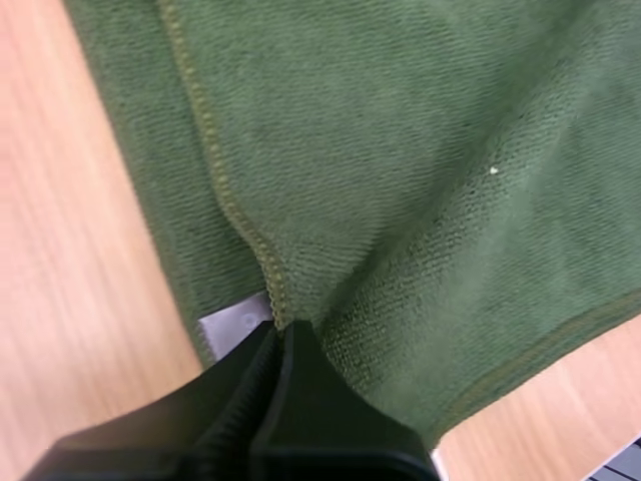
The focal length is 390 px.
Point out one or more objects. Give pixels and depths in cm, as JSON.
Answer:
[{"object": "small white label", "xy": [236, 323], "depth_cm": 13.8}]

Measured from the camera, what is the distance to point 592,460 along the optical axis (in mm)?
177

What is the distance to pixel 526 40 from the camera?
19.2 centimetres

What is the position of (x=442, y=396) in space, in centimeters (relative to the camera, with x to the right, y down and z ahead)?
(4.7, 6.5, 16.0)

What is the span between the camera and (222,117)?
14.5 centimetres

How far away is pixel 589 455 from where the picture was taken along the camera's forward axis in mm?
177

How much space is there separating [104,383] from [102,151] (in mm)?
77

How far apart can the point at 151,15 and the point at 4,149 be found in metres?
0.067

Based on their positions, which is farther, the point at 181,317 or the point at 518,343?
the point at 518,343

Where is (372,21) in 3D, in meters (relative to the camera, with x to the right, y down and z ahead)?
(0.019, -0.091, 0.162)

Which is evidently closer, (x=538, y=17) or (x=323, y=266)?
(x=323, y=266)

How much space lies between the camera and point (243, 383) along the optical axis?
0.265 feet

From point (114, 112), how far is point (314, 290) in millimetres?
93

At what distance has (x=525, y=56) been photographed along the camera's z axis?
7.50 inches

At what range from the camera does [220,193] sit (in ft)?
0.464

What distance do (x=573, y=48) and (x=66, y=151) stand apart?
0.231 meters

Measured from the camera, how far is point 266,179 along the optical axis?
0.148 metres

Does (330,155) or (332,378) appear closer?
(332,378)
